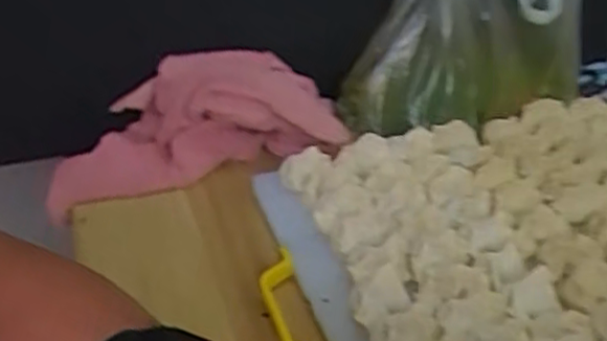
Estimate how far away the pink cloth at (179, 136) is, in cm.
64.6
